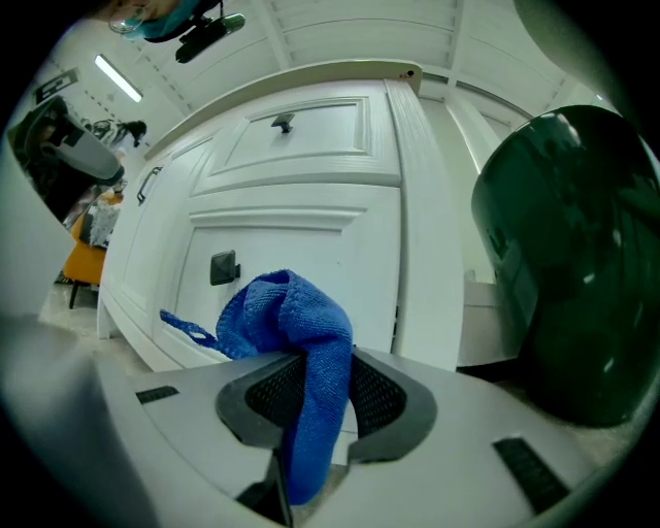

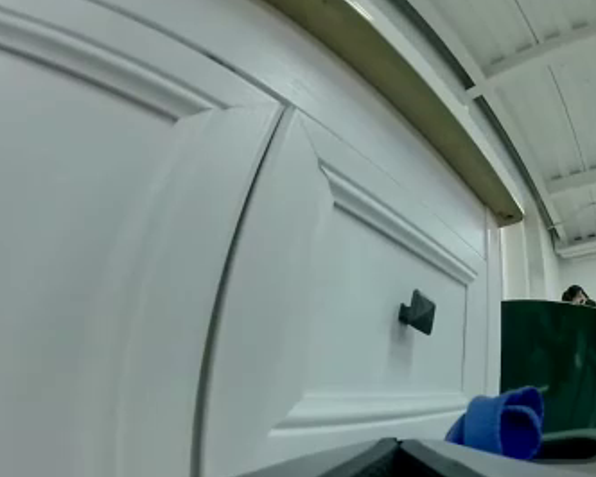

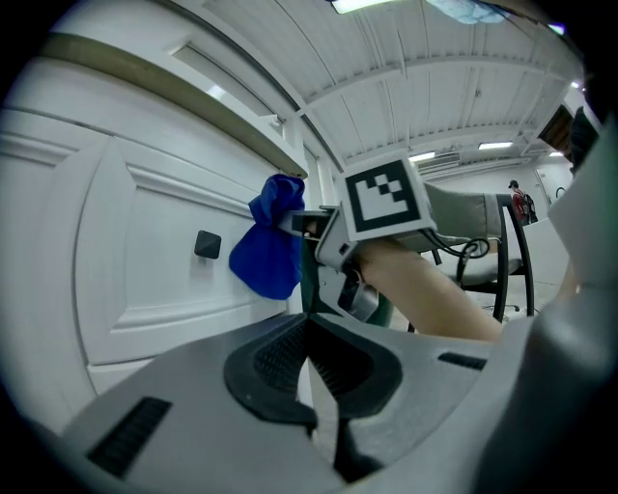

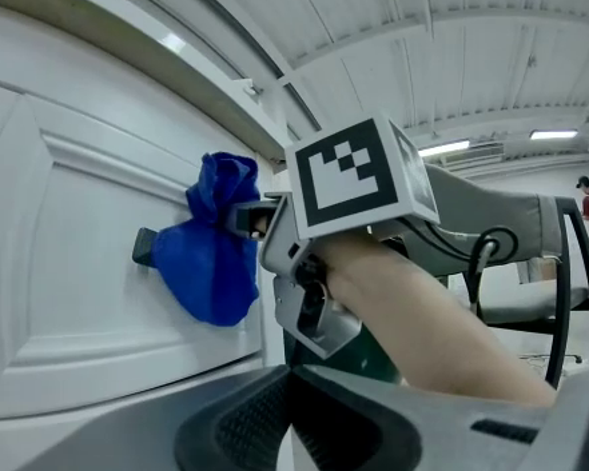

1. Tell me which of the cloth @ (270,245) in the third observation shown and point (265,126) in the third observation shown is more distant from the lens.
point (265,126) in the third observation shown
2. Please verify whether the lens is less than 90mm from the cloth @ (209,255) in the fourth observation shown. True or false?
false
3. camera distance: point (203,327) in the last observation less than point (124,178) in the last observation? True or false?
false
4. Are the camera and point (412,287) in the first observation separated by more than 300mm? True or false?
false
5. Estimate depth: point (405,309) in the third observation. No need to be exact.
approx. 116mm
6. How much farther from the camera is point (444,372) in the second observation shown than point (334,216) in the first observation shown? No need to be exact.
74mm
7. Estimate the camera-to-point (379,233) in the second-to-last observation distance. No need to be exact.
approx. 107mm
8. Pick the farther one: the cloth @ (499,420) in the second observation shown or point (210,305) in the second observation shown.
point (210,305) in the second observation shown
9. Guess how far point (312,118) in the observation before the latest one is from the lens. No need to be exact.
approx. 1905mm
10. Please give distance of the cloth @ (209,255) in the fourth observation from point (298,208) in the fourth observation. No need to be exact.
approx. 114mm
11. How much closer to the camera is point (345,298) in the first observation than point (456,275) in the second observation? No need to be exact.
135mm
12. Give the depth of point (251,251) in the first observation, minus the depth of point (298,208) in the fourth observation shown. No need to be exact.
20mm
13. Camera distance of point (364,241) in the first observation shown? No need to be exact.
approx. 126mm
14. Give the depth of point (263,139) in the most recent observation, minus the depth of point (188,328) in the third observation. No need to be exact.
208mm
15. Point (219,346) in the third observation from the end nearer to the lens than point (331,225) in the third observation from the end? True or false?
true
